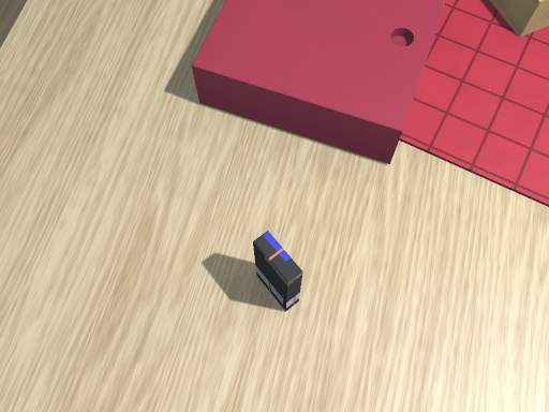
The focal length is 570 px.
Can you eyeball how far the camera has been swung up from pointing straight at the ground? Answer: about 24 deg
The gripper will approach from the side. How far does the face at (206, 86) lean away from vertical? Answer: about 0 deg
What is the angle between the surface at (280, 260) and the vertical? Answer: about 89 deg
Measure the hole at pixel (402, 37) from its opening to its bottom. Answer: about 7 millimetres
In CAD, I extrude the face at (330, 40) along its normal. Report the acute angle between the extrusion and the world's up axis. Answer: about 0 deg
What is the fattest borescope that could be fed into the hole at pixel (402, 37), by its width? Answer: about 14 millimetres
